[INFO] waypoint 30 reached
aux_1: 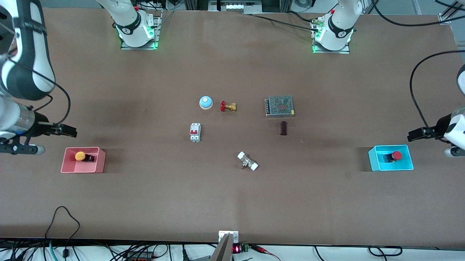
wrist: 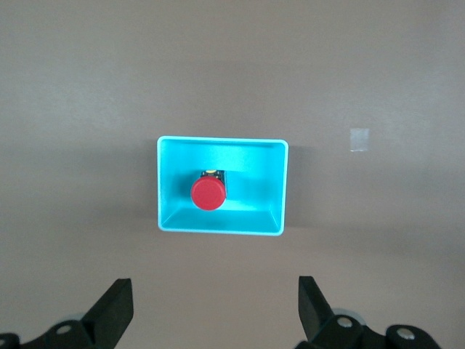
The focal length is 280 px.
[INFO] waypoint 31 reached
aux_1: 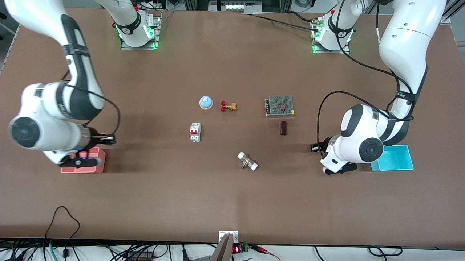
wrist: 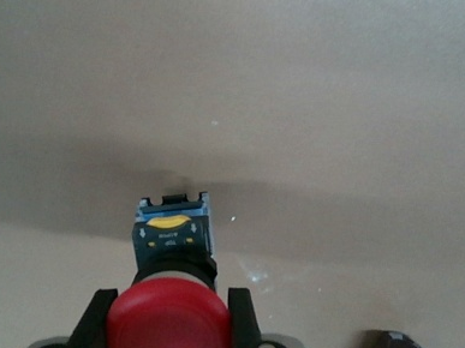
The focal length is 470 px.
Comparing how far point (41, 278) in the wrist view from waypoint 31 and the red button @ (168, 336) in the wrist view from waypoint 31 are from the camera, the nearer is the red button @ (168, 336) in the wrist view from waypoint 31.
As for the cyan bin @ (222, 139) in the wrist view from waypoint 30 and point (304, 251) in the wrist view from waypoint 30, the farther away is point (304, 251) in the wrist view from waypoint 30.
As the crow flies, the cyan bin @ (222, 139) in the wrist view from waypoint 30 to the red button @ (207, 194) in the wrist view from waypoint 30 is 61 mm.
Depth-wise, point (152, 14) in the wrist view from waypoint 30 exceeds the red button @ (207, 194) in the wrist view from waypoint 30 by 49 mm.
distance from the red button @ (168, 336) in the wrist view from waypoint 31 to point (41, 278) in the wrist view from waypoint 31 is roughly 122 mm
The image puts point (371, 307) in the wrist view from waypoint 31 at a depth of 263 mm.
